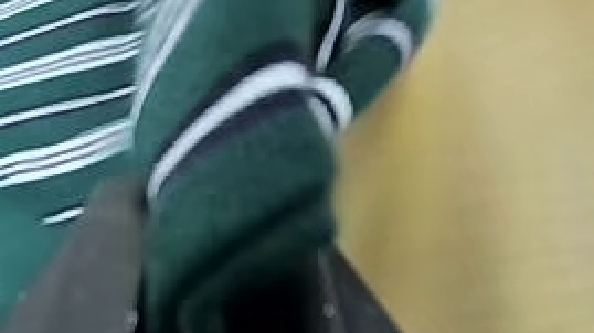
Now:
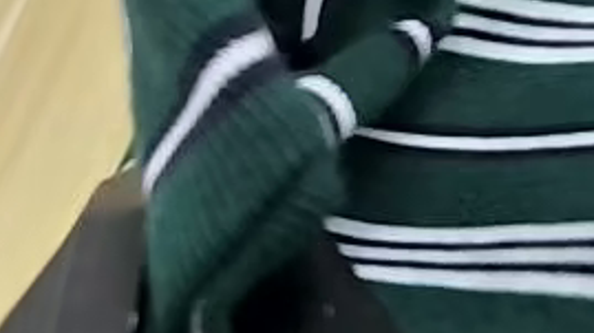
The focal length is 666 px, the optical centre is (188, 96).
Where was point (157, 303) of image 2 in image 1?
on the gripper
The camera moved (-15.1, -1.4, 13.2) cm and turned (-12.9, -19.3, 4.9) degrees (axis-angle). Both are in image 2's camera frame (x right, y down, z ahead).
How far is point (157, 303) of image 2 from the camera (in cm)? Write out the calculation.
In image 1: it moves with the camera, so can't triangulate
Estimated depth ≈ 6.1 cm
